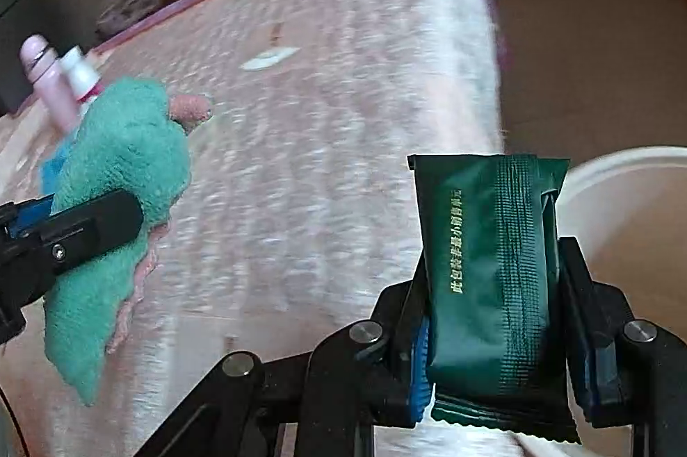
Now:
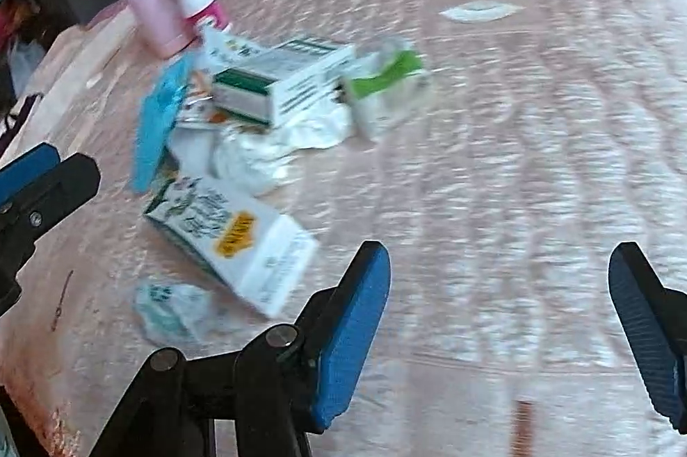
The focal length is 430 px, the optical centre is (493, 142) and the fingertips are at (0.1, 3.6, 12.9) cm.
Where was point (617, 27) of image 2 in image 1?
[360, 48]
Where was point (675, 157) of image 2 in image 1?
[366, 146]
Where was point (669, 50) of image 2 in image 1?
[396, 57]
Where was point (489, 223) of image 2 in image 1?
[231, 217]
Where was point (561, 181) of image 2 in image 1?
[280, 179]
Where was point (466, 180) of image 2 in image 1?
[224, 189]
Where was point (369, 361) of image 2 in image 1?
[155, 317]
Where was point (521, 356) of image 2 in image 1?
[230, 304]
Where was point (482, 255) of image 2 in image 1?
[223, 239]
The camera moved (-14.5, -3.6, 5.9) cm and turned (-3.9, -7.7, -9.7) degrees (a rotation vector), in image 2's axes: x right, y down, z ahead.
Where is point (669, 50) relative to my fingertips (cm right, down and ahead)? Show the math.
Match in image 1: (396, 57)
Lens distortion: too large to triangulate
Depth ~ 28.4 cm
Right of the camera ~ 12.6 cm
Down from the camera ~ -6.6 cm
From the fingertips = (right, down, depth) - fingertips = (12.6, -6.6, 28.4) - (0.1, 3.6, 12.9) = (12.5, -10.2, 15.5) cm
Between the fingers? no
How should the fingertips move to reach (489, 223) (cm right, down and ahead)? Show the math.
Match in image 1: (231, 217)
Lens distortion: too large to triangulate
Depth ~ 21.3 cm
Right of the camera = (x - centre x) * depth / focal length = (489 - 493) * 21.3 / 430 = -0.2 cm
Down from the camera = (y - centre y) * depth / focal length = (223 - 142) * 21.3 / 430 = 4.0 cm
From the fingertips = (right, down, depth) - fingertips = (-0.2, 4.0, 21.3) - (0.1, 3.6, 12.9) = (-0.3, 0.4, 8.4) cm
Between the fingers? no
